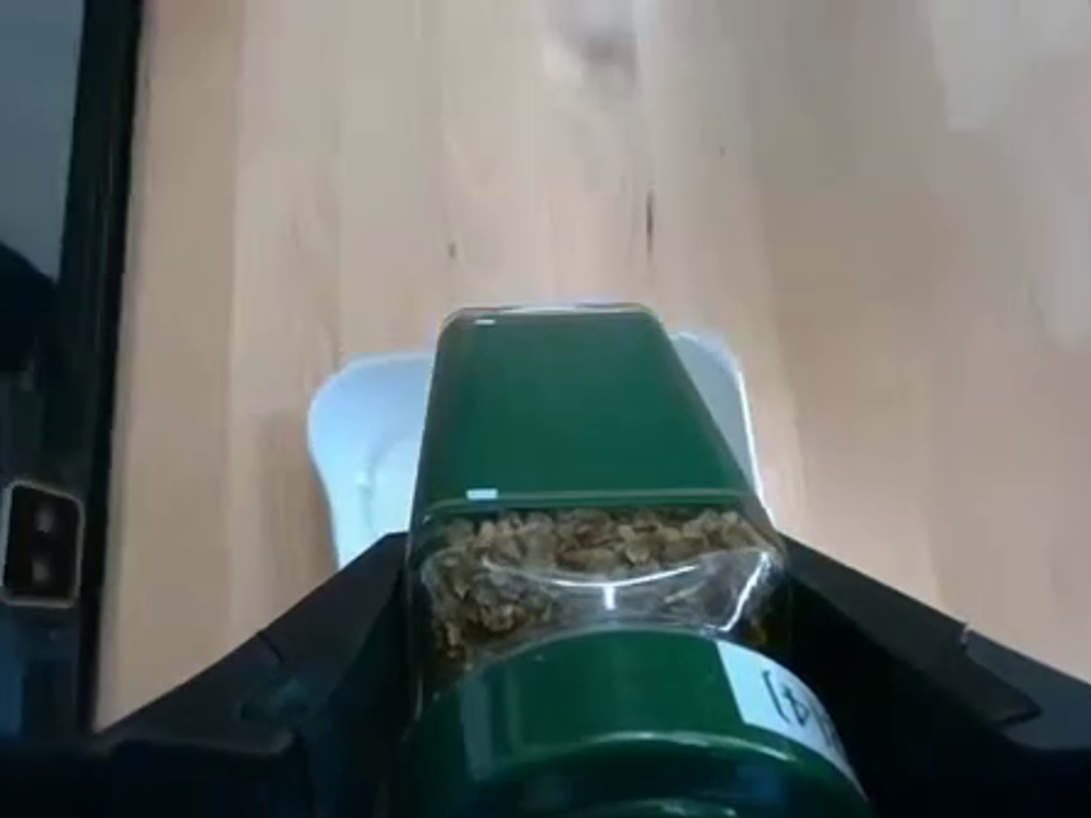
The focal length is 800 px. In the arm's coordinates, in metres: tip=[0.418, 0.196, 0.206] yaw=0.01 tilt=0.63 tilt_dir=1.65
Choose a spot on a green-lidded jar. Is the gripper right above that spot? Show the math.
Green-lidded jar: at (594, 543)
Where the gripper would land: (580, 573)
Gap right in the image ≈ 0.001 m
Gap up in the image ≈ 0.001 m
Image right, in the arm's axes = (cos(yaw), sin(yaw)) = (cos(0.01), sin(0.01)) = (1.000, 0.010)
Image up, in the arm's axes = (-sin(yaw), cos(yaw)) = (-0.010, 1.000)
Move = gap right × image right + gap up × image up = 0.001 × (1.000, 0.010) + 0.001 × (-0.010, 1.000) = (0.001, 0.001) m
Goal = tip + move = (0.418, 0.196) + (0.001, 0.001) = (0.419, 0.197) m
Distance to move = √(0.001² + 0.001²) = 0.001 m
Lined up (within 0.02 m)? 0.001 < 0.02, so yes
